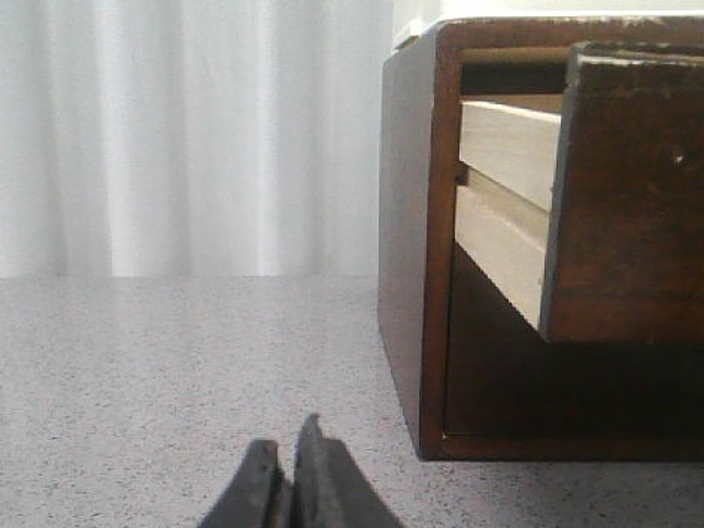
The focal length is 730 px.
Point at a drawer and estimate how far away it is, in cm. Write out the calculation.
Location: (615, 209)
Endpoints: (615, 44), (615, 342)
Apparent span = 342 - 44 = 298 px
Physical span ~ 7.8 cm
Depth = focal length * physical span / apparent span = 730 * 7.8 / 298 = 19.1 cm
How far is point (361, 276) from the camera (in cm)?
79.1
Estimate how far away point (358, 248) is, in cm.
78.8
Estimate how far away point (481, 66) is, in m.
0.331
